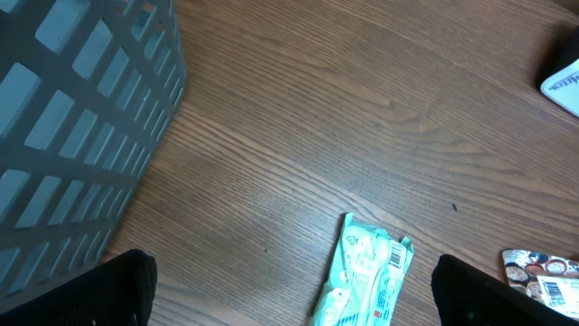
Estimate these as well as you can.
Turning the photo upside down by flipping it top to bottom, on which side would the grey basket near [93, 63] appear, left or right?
Left.
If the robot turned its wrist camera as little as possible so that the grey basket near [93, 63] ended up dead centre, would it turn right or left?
Left.
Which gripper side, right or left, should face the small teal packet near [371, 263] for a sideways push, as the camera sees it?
Right.
